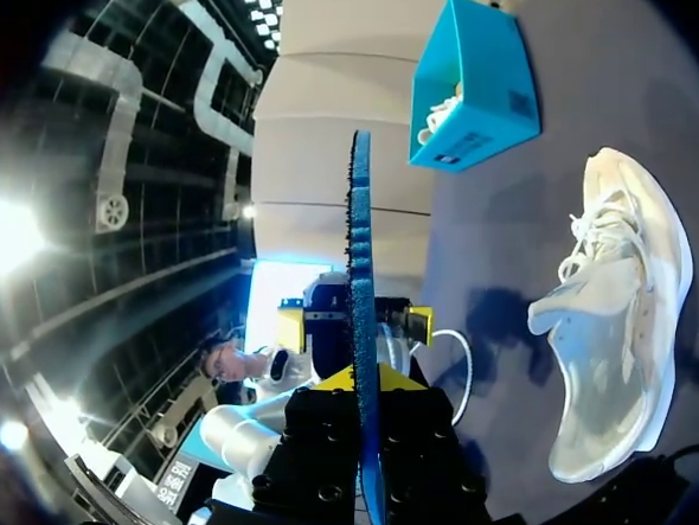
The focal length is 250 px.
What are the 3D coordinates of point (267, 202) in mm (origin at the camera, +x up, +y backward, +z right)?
(491, -1912, -672)

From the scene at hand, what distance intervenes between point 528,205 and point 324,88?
6.089 ft

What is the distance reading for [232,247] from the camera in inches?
246.66

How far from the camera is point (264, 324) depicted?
181.8 centimetres

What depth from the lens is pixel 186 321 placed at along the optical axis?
4.946 metres

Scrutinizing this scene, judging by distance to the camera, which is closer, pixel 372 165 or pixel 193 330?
pixel 372 165

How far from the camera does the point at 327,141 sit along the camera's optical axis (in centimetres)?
167.8

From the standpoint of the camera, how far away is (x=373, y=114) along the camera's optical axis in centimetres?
157.1

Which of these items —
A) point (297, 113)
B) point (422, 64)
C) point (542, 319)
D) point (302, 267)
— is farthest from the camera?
point (302, 267)

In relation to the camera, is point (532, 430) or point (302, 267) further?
point (302, 267)

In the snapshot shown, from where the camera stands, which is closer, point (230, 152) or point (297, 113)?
point (297, 113)

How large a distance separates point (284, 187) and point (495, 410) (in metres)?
1.906

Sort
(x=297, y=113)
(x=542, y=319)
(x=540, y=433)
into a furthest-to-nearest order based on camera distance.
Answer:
(x=297, y=113), (x=540, y=433), (x=542, y=319)

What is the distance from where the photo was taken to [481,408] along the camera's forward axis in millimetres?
375

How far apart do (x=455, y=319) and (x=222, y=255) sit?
21.265 feet

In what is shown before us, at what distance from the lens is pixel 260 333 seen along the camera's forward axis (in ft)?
5.877

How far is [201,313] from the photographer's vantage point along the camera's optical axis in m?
5.446

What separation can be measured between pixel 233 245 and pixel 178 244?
1.830 metres

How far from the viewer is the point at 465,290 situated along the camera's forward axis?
53.7cm

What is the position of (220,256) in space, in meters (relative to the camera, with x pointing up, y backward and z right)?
(0.180, -5.901, -3.357)

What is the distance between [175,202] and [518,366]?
5.814 meters

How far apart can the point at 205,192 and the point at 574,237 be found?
20.622ft

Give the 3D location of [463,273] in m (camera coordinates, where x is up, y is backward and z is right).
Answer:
(-0.024, -0.556, 0.274)
